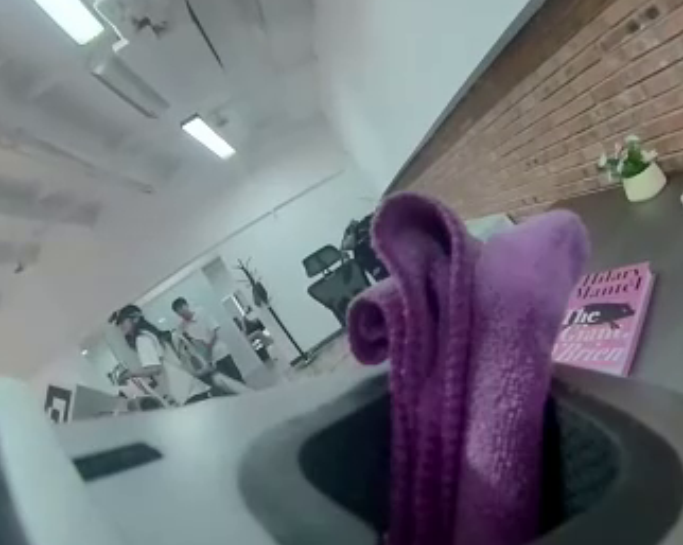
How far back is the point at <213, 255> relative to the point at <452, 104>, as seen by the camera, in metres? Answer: About 3.40 m.
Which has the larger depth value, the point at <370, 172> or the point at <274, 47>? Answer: That would be the point at <370, 172>.
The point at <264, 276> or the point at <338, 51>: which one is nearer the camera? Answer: Looks like the point at <338, 51>.
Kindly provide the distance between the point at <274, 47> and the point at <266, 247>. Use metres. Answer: Roughly 2.65 m.
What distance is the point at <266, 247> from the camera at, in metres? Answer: Looks like 4.77 m.
